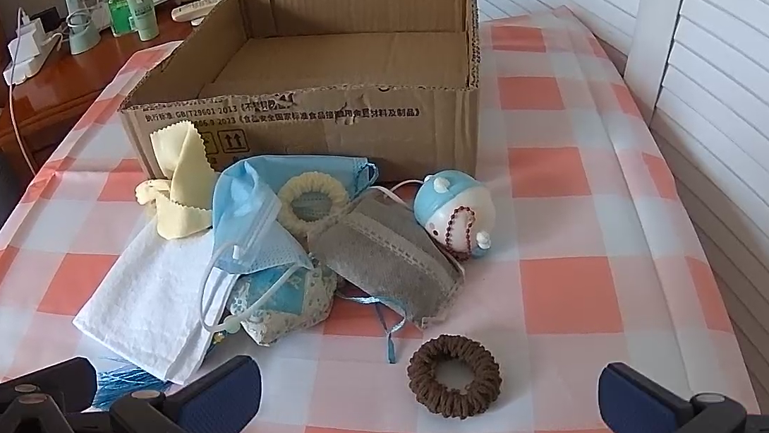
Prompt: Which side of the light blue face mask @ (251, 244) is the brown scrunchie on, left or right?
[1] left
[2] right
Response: [2]

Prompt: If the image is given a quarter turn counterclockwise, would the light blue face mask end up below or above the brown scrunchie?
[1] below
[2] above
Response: [1]

